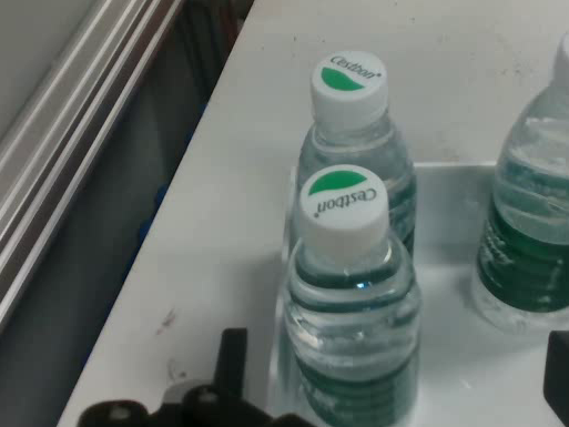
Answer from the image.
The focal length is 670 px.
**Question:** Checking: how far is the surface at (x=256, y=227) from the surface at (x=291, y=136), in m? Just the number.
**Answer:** 0.092

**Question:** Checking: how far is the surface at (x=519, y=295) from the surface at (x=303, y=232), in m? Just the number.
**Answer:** 0.169

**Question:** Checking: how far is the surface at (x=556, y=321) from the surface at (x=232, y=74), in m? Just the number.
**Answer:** 0.341

